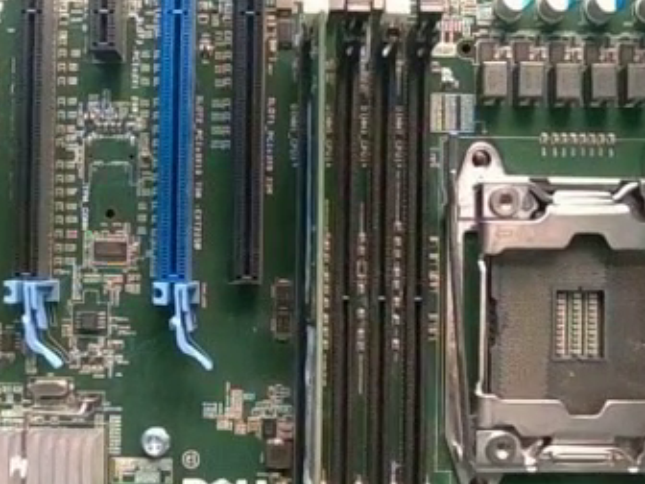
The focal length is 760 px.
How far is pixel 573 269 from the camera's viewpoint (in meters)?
0.223

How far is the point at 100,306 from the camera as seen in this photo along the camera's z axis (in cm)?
21.5

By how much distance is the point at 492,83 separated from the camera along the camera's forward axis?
0.221 metres

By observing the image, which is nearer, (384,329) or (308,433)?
(308,433)

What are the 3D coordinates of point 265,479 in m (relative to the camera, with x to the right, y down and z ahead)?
(-0.017, 0.069, 0.216)

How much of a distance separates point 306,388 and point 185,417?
0.118 ft

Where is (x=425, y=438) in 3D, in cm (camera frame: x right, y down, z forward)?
(2.9, 5.6, 21.7)

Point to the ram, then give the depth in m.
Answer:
(313, 283), 0.201 m

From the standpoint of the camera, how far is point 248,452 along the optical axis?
0.216m

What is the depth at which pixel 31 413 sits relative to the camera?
21.1 centimetres

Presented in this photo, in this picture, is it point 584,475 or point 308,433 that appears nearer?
point 308,433

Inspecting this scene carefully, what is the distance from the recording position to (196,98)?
220 mm

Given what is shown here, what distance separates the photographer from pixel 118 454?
8.37 inches

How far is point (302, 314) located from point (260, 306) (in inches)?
0.49

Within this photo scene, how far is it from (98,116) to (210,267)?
0.180 feet

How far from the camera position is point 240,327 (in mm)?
217

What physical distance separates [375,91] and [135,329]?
97 mm
